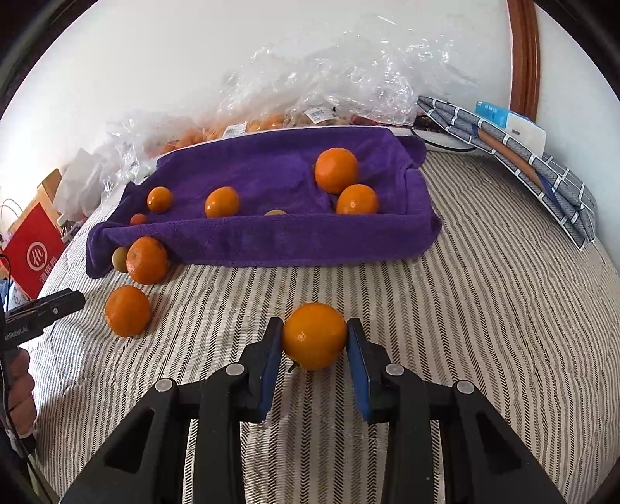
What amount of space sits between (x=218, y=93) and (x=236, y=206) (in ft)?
1.207

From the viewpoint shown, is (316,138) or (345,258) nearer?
(345,258)

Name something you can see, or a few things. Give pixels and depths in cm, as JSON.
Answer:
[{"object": "purple towel", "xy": [295, 237], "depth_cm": 15.5}, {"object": "orange", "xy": [314, 335], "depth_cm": 10.3}]

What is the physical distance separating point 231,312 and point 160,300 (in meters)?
0.071

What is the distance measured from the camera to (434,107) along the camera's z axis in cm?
27.6

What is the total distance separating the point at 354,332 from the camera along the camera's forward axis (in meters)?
0.102

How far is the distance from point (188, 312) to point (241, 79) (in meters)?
0.448

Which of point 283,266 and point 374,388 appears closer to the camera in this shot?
point 374,388

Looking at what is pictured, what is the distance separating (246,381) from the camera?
7.5 cm

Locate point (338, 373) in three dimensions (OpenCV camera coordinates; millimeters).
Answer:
(12, 58, 118)

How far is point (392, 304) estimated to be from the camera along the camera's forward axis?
142 mm

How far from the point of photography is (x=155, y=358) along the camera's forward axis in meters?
0.128

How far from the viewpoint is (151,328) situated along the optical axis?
0.476 ft

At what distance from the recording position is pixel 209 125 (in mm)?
406

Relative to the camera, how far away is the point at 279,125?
355 mm

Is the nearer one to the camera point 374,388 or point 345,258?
point 374,388

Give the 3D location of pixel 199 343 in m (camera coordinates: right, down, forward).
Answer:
(-0.074, 0.051, 0.136)

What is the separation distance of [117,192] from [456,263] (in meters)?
0.480
